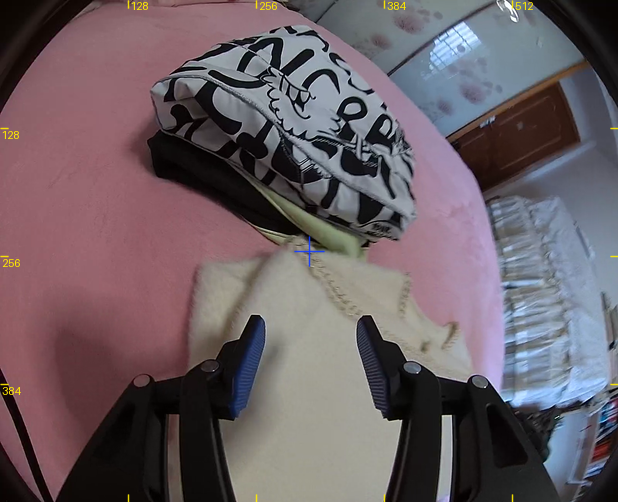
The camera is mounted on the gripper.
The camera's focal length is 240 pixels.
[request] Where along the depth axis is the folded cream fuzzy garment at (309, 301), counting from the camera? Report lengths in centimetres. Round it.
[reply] 23
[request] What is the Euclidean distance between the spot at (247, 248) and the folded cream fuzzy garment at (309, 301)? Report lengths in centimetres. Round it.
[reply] 8
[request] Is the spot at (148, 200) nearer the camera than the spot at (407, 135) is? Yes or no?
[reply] yes
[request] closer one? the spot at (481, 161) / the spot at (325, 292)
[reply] spot at (325, 292)
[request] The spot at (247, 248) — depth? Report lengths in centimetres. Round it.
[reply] 24
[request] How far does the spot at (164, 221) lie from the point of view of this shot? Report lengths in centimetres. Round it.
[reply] 20
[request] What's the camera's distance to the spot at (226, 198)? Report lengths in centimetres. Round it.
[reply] 24
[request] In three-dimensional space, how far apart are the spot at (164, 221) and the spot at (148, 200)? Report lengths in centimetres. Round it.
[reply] 3
